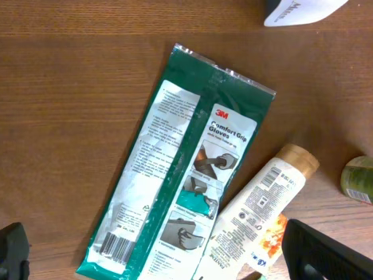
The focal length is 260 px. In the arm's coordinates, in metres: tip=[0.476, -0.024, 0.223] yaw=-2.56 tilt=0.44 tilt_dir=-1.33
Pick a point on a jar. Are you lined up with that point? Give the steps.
Jar: pixel (368, 179)
Where the gripper would land: (128, 163)
Error right in the picture ≈ 0.306 m
Error up in the picture ≈ -0.021 m
Picture right, in the arm's axes = (cos(yaw), sin(yaw)) = (cos(-2.56), sin(-2.56)) = (-0.836, -0.549)
Picture up, in the arm's axes = (-sin(yaw), cos(yaw)) = (0.549, -0.836)
Move = error right × picture right + error up × picture up = 0.306 × (-0.836, -0.549) + (-0.021) × (0.549, -0.836) = (-0.267, -0.150) m
Target = tip + move = (0.476, -0.024) + (-0.267, -0.150) = (0.209, -0.174) m
Distance to move = √((-0.267)² + (-0.150)²) = 0.306 m
Lined up (within 0.02 m)? 0.306 ≥ 0.02, so no
